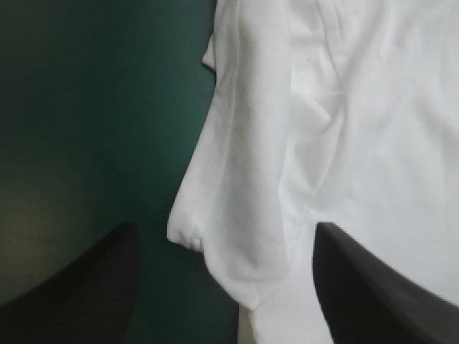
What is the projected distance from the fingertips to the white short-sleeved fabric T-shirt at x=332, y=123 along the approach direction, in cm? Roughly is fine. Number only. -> 11
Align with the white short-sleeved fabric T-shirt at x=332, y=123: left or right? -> right
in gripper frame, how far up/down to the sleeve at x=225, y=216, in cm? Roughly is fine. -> 3 down
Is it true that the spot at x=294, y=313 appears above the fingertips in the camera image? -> no
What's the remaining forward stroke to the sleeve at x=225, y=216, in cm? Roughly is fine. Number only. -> 8
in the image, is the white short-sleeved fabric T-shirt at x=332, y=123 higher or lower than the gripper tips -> higher
